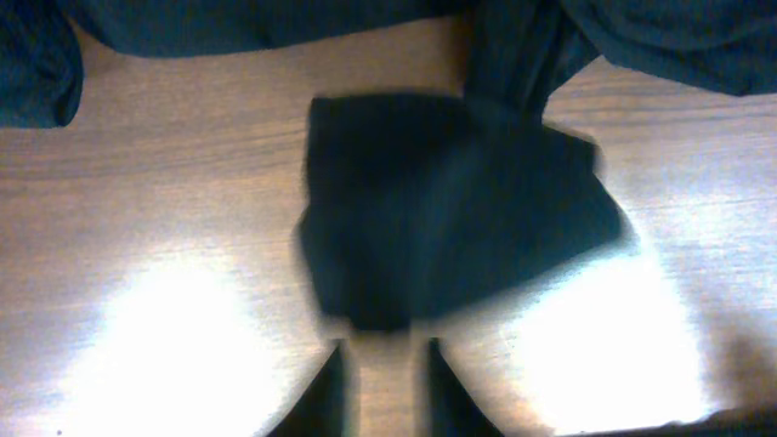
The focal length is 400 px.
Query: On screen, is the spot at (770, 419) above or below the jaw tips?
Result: below
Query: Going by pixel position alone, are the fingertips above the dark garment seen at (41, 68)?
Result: no
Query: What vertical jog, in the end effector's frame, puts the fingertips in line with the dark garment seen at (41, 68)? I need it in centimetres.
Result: 5.1cm up
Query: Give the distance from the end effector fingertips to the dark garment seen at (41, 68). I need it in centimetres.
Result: approx. 27.4cm
